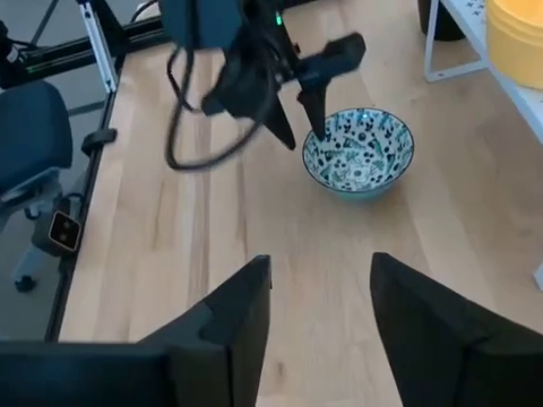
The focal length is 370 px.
is pixel (x=103, y=204) nearer to camera compared to pixel (x=235, y=33)
A) No
B) Yes
A
Of pixel (x=76, y=114) and pixel (x=9, y=200), which is a longer way from the camera?
A) pixel (x=76, y=114)
B) pixel (x=9, y=200)
A
i need the depth for pixel (x=201, y=317)
A) 1.7 cm
B) 3.4 cm
C) 6.7 cm
C
